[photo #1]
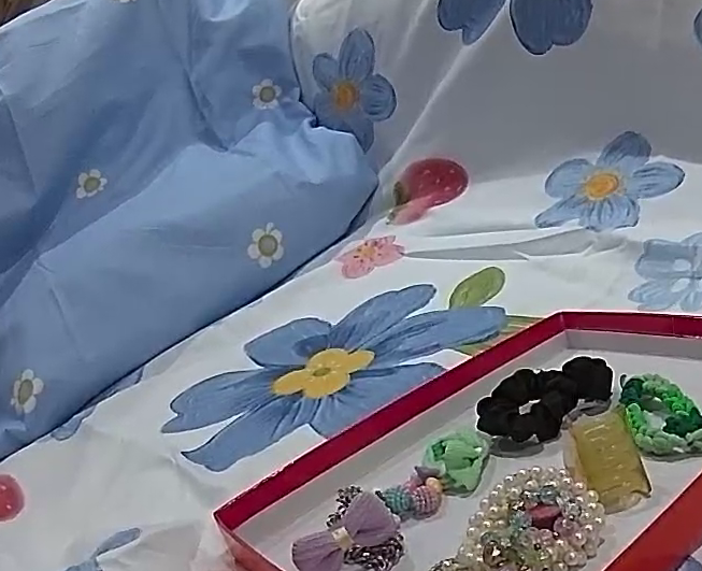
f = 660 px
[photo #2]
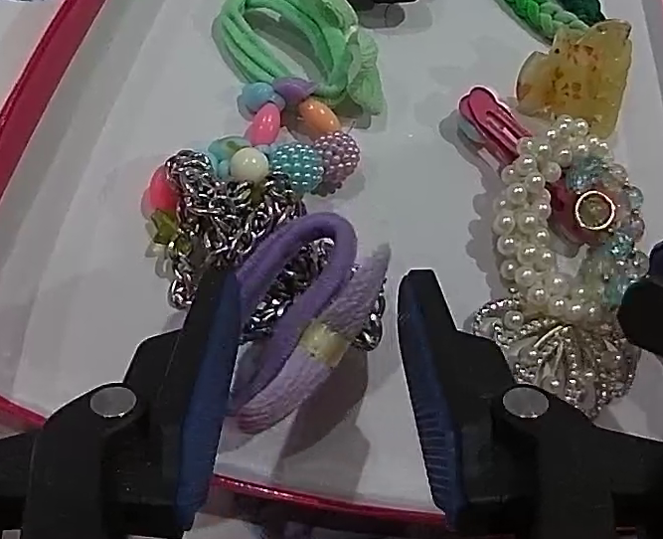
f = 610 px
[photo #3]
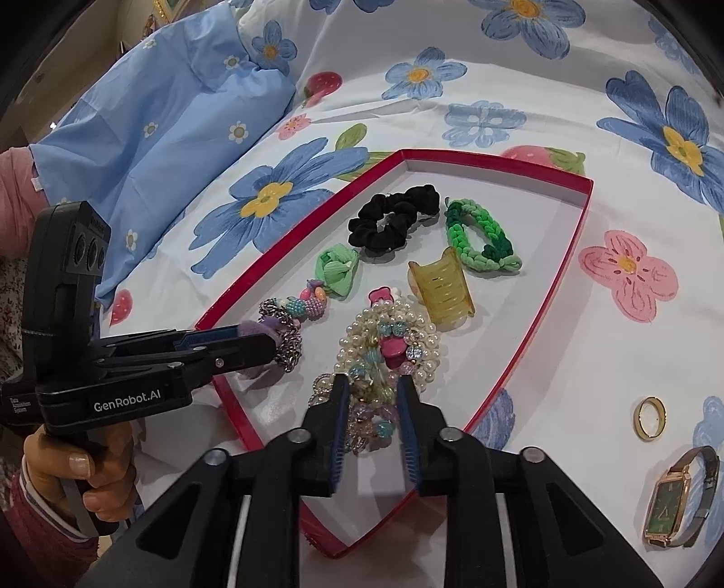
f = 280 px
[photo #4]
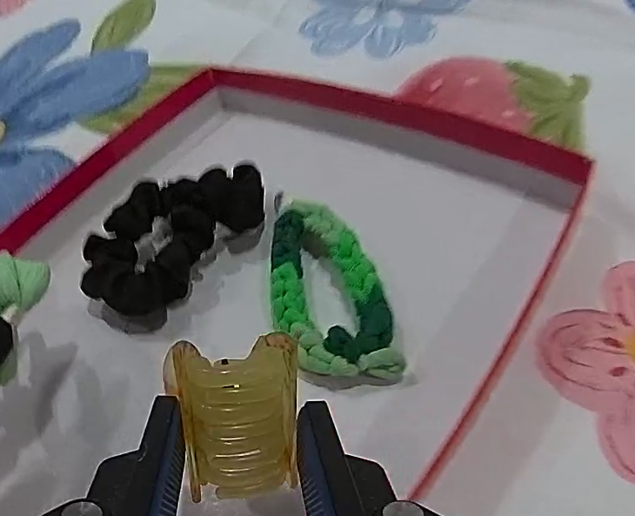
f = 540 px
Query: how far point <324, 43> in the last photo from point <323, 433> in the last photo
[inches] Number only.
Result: 10.7
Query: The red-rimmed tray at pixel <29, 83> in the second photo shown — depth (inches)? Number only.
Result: 4.7
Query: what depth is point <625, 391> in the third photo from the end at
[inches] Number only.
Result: 6.4
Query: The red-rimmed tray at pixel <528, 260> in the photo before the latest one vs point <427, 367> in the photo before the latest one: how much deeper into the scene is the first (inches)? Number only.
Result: 1.1
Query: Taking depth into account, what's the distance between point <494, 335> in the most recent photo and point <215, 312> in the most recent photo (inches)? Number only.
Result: 4.1
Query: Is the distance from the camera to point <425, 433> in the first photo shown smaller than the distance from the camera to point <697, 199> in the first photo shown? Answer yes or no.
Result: yes
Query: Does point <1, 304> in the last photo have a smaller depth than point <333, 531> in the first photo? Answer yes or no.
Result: yes
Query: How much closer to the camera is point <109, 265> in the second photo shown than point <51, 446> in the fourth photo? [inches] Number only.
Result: 1.4
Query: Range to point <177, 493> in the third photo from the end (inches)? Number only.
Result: 2.8
